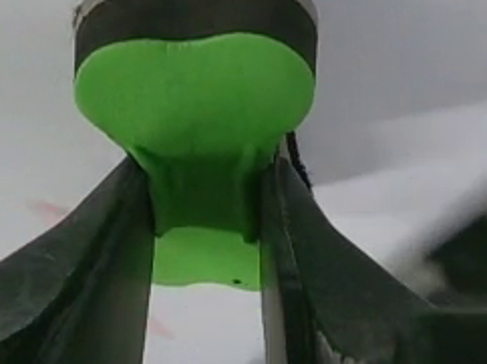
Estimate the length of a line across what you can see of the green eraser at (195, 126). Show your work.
True size ~ 3.0 cm
Edge pixels: (94, 123), (293, 129)
Size in pixels = sqrt((293 - 94)**2 + (129 - 123)**2) = 199 px
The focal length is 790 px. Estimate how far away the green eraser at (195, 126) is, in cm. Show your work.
Distance = focal length * true size / size in pixels = 790 * 3.0 / 199 = 11.9 cm
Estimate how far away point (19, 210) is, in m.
0.174
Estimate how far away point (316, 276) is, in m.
0.089
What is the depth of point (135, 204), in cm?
12.1
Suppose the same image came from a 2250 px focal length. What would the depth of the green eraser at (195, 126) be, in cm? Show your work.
Distance = focal length * true size / size in pixels = 2250 * 3.0 / 199 = 33.9 cm
